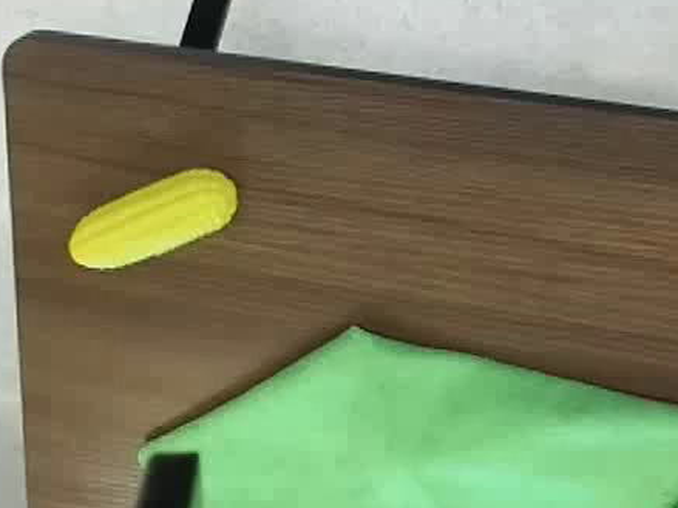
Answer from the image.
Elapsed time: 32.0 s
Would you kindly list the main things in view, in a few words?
Yellow corn, green cloth, wooden table

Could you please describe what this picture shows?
A yellow toy corn cob and a green cloth lie on a brown wood-grain table, seen from above.

Camera distance of the point at (459, 431)?
Around 23.1 inches.

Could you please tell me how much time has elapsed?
The elapsed time is 32.0 s.

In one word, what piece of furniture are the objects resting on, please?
Table

How far is the green towel located at (422, 496) from where the picture was taken?
Around 24.1 inches.

